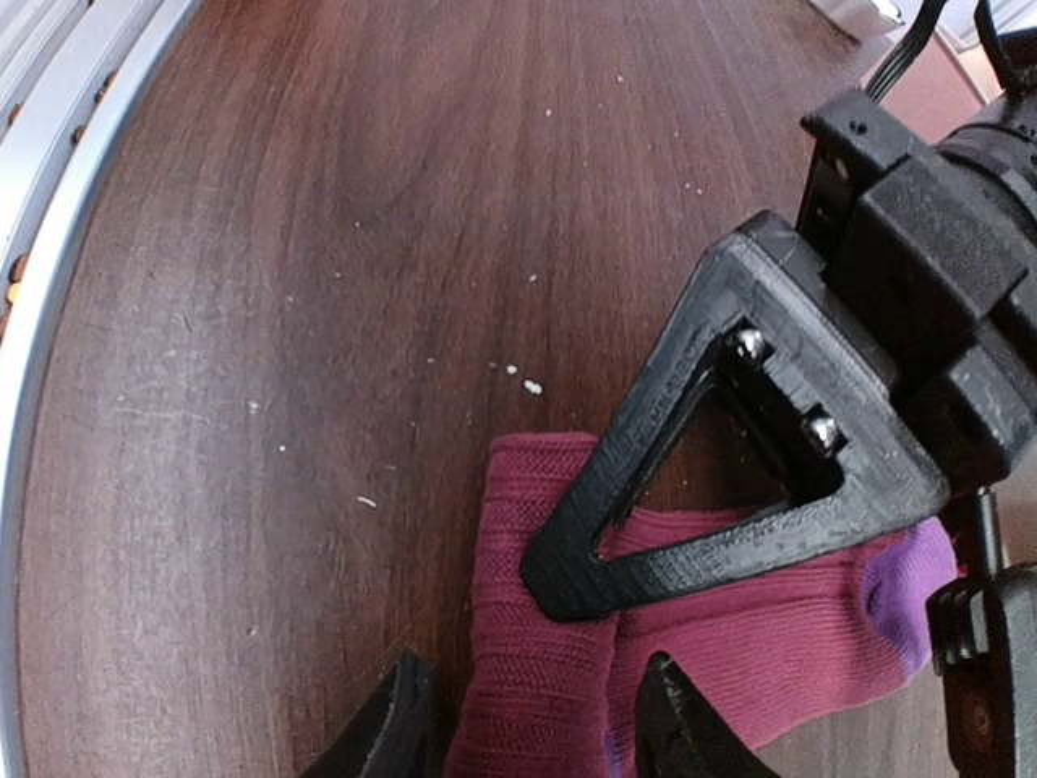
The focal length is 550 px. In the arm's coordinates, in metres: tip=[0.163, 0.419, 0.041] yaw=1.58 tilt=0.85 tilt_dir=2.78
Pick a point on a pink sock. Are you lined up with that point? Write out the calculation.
Pink sock: at (815, 639)
Going straight down, the gripper lands at: (522, 675)
Gap right in the image ~ 0.107 m
Gap up in the image ~ -0.007 m (measured parallel to the ground, though from here the point appears above the landing spot)
Image right, in the arm's axes = (cos(yaw), sin(yaw)) = (cos(1.58), sin(1.58)) = (-0.009, 1.000)
Image up, in the arm's axes = (-sin(yaw), cos(yaw)) = (-1.000, -0.009)
Move = gap right * image right + gap up * image up = 0.107 * (-0.009, 1.000) + (-0.007) * (-1.000, -0.009) = (0.006, 0.107) m
Goal = tip + move = (0.163, 0.419) + (0.006, 0.107) = (0.169, 0.526) m
Length of the move = sqrt(0.006**2 + 0.107**2) = 0.107 m
Lined up (within 0.02 m)? 0.107 >= 0.02, so no
